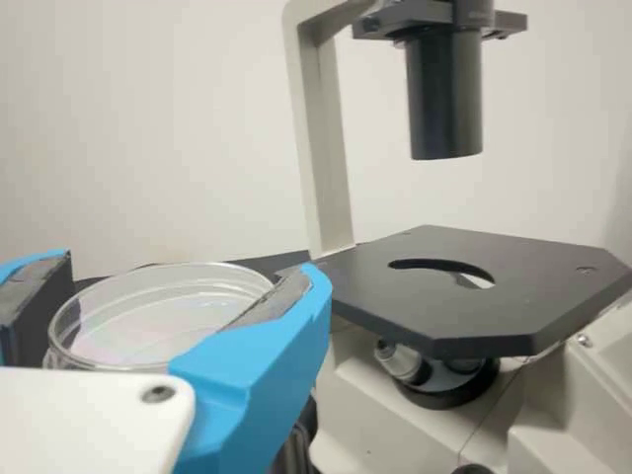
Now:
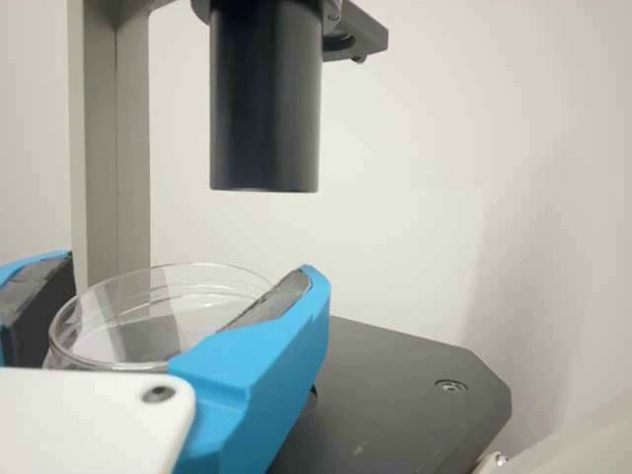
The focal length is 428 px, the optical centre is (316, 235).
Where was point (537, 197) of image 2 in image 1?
out of view
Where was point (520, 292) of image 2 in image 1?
out of view
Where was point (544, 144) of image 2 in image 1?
out of view
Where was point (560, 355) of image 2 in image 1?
out of view
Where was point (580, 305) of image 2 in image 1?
out of view
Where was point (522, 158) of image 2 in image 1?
out of view
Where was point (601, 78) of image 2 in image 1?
out of view
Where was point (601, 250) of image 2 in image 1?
out of view
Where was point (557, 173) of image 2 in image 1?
out of view
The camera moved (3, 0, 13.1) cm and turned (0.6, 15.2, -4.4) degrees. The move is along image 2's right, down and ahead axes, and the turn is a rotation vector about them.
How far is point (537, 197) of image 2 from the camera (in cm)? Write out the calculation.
In image 1: out of view, so can't triangulate
Depth ≈ 33.2 cm
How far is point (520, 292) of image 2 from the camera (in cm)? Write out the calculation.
In image 1: out of view, so can't triangulate
Depth ≈ 35.0 cm
